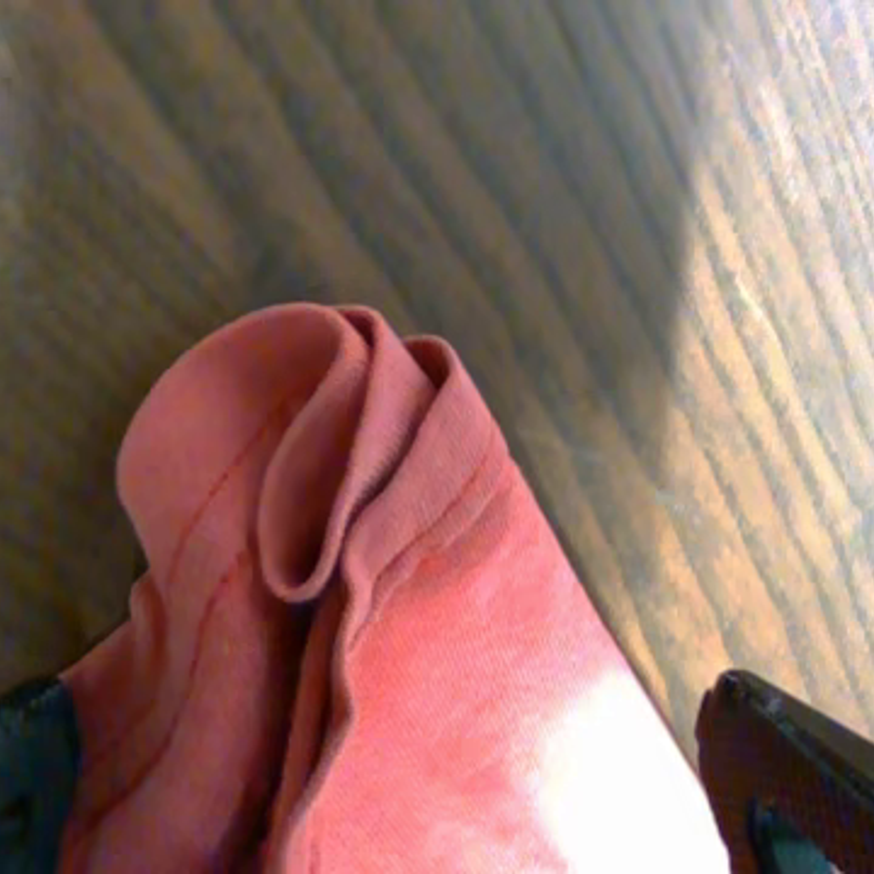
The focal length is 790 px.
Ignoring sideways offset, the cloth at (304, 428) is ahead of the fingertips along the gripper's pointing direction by 0.6 inches.
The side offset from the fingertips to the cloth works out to 0.4 inches left.
